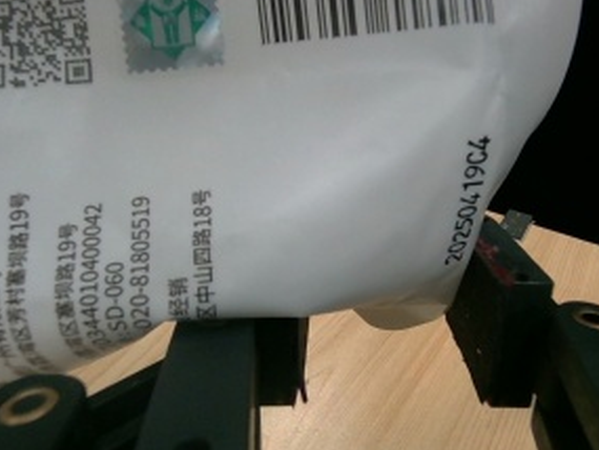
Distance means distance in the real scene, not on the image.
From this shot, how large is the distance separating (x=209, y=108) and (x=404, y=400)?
20.5 centimetres

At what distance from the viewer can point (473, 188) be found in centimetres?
6.4

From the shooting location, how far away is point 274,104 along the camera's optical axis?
0.198 feet

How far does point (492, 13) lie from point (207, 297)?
0.173 ft

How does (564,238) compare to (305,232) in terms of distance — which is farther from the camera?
(564,238)

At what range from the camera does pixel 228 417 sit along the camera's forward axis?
5.0cm

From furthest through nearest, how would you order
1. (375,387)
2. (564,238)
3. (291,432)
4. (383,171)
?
1. (564,238)
2. (375,387)
3. (291,432)
4. (383,171)

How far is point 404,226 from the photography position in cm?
6.3

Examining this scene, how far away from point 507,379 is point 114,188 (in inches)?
2.64

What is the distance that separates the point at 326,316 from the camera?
0.917 ft

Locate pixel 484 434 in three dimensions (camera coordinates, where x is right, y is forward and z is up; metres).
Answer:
(0.087, 0.209, -0.098)

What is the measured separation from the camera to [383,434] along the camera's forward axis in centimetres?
21.0

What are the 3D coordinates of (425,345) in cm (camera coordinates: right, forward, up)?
(7.3, 25.7, -6.9)

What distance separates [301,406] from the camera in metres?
0.223

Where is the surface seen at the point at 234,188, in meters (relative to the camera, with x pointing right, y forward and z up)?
(-0.008, 0.060, 0.005)

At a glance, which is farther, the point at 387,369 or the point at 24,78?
the point at 387,369

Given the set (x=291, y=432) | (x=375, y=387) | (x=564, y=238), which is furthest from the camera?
(x=564, y=238)

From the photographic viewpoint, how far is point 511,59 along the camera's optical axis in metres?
0.059

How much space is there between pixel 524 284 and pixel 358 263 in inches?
1.04

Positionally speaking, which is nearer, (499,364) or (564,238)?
(499,364)

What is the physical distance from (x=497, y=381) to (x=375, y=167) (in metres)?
0.043

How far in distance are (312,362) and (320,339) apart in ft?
0.058

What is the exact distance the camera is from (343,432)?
0.693 ft
